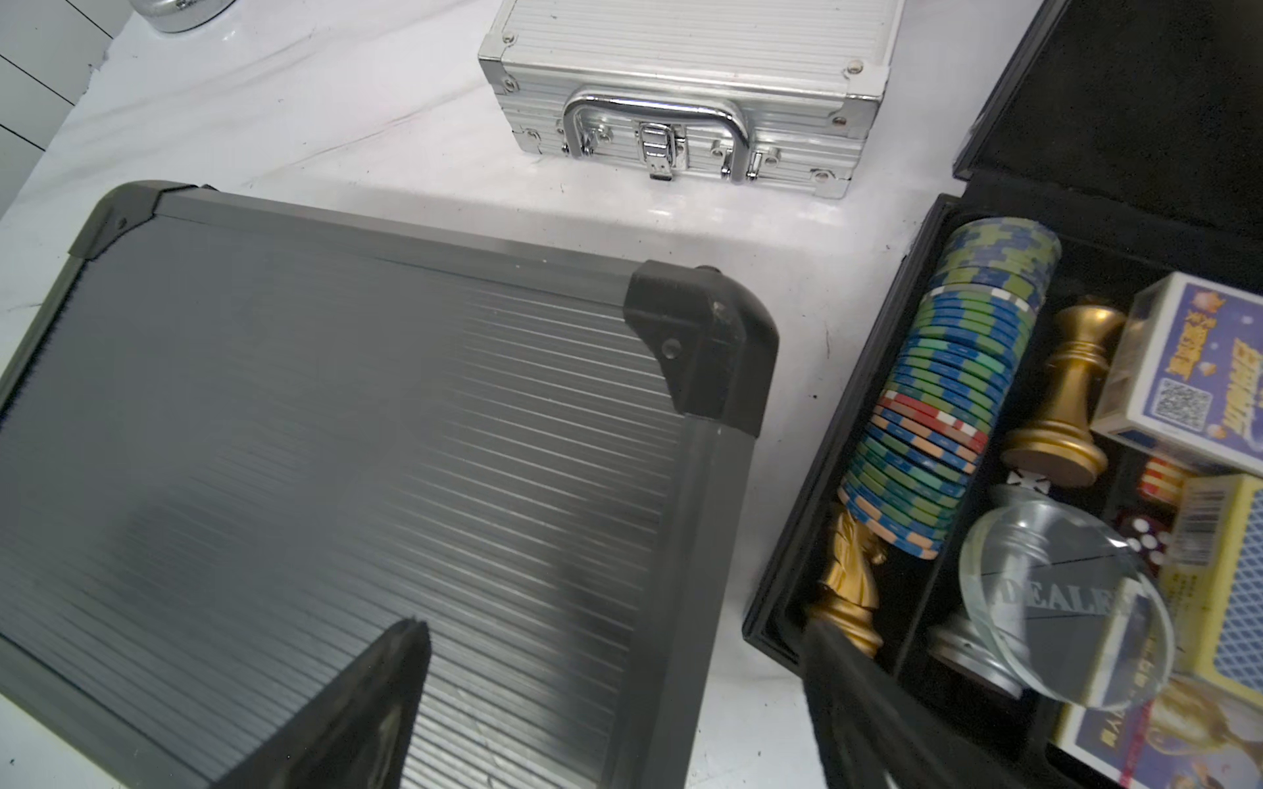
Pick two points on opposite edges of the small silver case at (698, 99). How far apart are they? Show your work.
Real span ≈ 20.4 cm
Edge pixels: (496, 99), (882, 99)
Span in pixels = 882 - 496 = 386 px
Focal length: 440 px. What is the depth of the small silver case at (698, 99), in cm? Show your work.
Distance = focal length * real span / span in pixels = 440 * 20.4 / 386 = 23.3 cm
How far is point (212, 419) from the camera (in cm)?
17.2
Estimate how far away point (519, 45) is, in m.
0.243
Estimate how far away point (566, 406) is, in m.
0.143
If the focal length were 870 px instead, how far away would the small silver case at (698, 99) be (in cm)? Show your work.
Distance = focal length * real span / span in pixels = 870 * 20.4 / 386 = 46.0 cm
